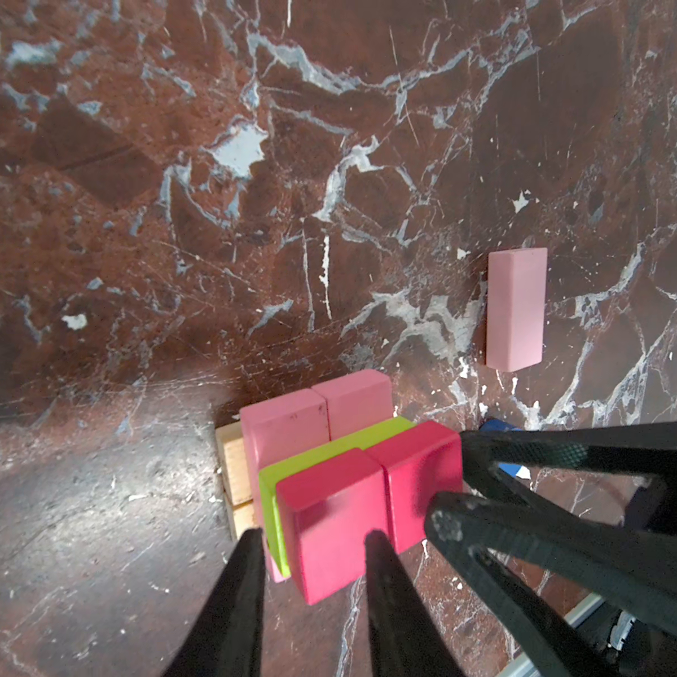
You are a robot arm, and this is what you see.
In a left-right flipped copy of this picture, which side would the lime-green bar at [365, 438] be on relative to the pink bar at [519, 266], left or right?

right

If an editor dragged the two together until they overlapped, respecting occlusion by depth, which of the red cube at [418, 457] or the pink bar at [519, 266] would stay fully visible?

the red cube

If the robot visits the pink bar at [519, 266] first and then the lime-green bar at [365, 438], which way does it travel between them, left or right?

left

